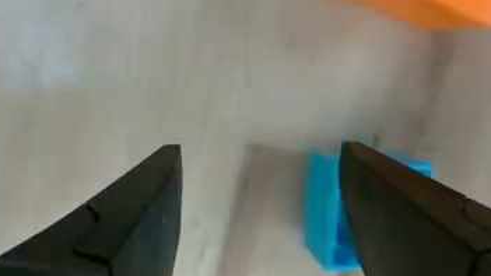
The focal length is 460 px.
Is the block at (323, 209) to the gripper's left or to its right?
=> right
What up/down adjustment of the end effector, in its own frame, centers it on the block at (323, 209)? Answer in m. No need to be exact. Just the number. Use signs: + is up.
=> -0.03
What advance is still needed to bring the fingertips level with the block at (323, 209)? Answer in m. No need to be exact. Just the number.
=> 0.02
